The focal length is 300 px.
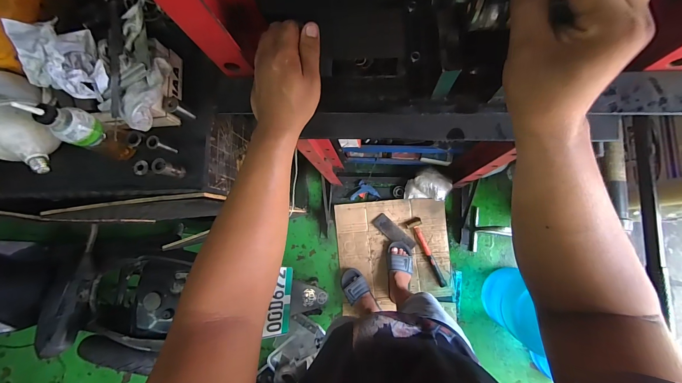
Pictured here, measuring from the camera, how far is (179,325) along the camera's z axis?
29.3 centimetres

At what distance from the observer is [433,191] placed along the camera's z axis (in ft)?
4.286

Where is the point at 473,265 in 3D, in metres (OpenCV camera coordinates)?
(0.599, 0.334, 1.361)

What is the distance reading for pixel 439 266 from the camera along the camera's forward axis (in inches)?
53.47

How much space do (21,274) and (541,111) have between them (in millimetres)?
1831

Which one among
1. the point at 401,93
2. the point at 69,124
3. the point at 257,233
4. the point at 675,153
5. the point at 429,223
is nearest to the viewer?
the point at 257,233

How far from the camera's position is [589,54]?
19.7 centimetres

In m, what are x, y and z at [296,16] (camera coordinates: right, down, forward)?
(-0.097, -0.384, 0.660)

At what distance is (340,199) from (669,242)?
1.496 m

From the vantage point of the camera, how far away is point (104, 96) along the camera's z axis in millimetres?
522

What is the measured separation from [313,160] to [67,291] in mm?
1189

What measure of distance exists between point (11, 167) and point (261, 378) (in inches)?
47.05

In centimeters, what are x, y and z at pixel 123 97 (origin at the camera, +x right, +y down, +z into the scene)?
(-36.6, -15.8, 50.8)

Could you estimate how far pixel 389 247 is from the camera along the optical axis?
1381 mm

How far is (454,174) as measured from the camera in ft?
4.220

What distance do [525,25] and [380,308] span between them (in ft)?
4.387

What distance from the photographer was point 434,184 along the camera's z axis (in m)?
1.295

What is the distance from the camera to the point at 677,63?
1.151ft

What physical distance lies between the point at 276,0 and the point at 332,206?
97.8 centimetres

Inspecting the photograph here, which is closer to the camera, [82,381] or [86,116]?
[86,116]

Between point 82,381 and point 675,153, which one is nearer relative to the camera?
point 675,153

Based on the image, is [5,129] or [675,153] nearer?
[5,129]

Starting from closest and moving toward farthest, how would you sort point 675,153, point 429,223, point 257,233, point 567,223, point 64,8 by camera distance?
point 567,223
point 257,233
point 64,8
point 675,153
point 429,223
